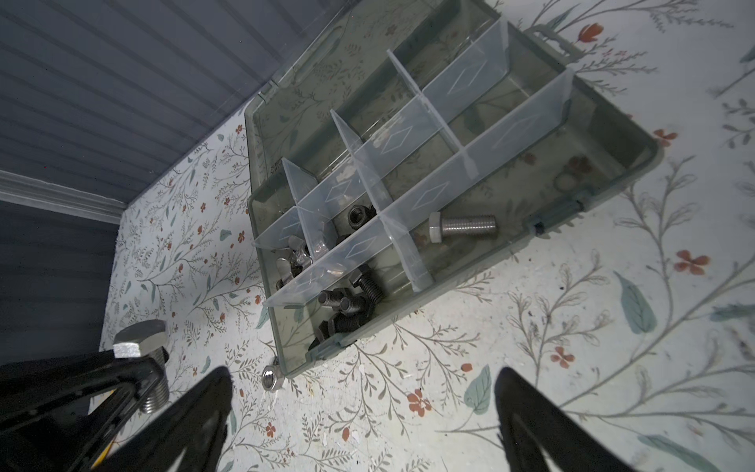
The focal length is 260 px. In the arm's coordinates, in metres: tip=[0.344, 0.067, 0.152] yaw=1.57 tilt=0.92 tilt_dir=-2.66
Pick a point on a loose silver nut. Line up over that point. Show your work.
Loose silver nut: pixel (272, 378)
Going straight down, the gripper lands at: (454, 347)
Gap right in the image ≈ -0.199 m
Gap up in the image ≈ -0.035 m
Image right, in the arm's axes = (cos(yaw), sin(yaw)) = (cos(1.57), sin(1.57)) = (0.001, 1.000)
Image up, in the arm's axes = (-sin(yaw), cos(yaw)) = (-1.000, 0.001)
Move = gap right × image right + gap up × image up = -0.199 × (0.001, 1.000) + (-0.035) × (-1.000, 0.001) = (0.035, -0.199) m
Goal = tip + move = (0.344, 0.067) + (0.035, -0.199) = (0.379, -0.132) m
Length of the move = √(0.035² + (-0.199)²) = 0.202 m
Already lined up (within 0.02 m)? 0.202 ≥ 0.02, so no
